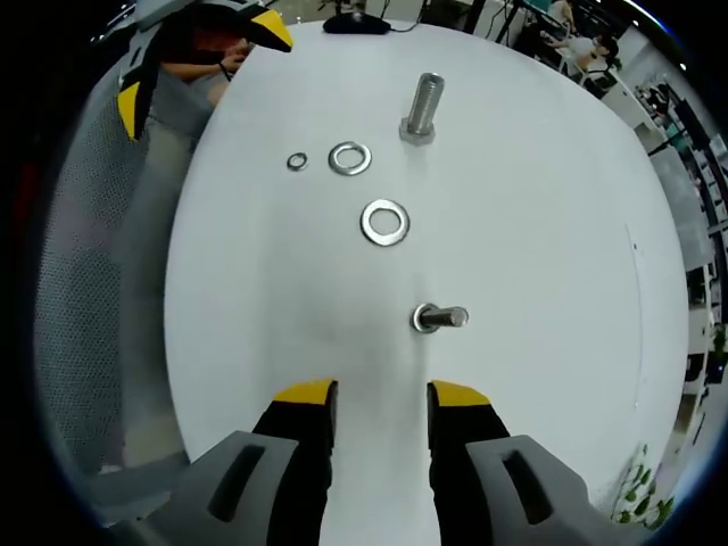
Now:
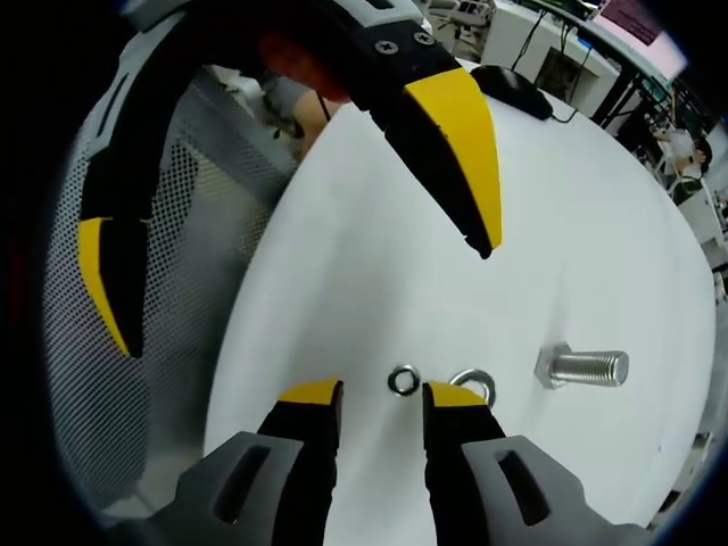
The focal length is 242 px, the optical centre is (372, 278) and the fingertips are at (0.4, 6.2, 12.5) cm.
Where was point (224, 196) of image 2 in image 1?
[163, 142]
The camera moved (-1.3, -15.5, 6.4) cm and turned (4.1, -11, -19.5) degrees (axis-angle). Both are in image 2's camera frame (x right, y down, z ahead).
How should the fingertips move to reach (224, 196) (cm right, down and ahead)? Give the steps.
In image 1: (163, 142)
Lens distortion: too large to triangulate
Depth ≈ 15.0 cm
Right of the camera ≈ -11.2 cm
Down from the camera ≈ -6.2 cm
Offset = (right, down, depth) - fingertips = (-11.2, -6.2, 15.0) - (0.4, 6.2, 12.5) = (-11.6, -12.4, 2.5) cm
Would closing now pinch that exact spot? no
